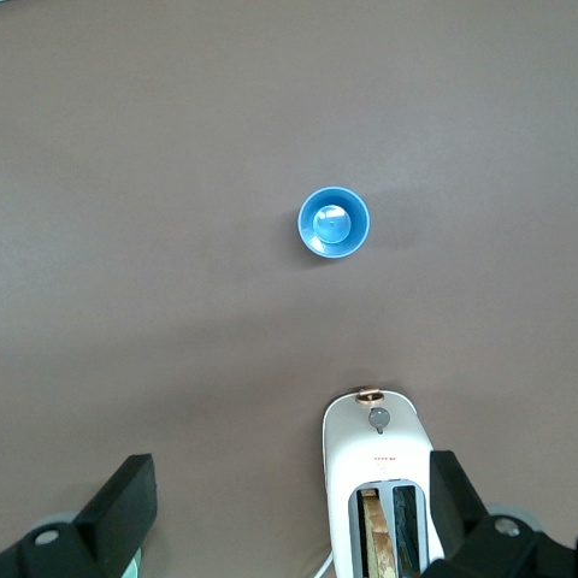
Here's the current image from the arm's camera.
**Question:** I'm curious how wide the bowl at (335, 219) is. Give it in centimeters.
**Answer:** 8.6

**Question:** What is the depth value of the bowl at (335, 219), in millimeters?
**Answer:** 606

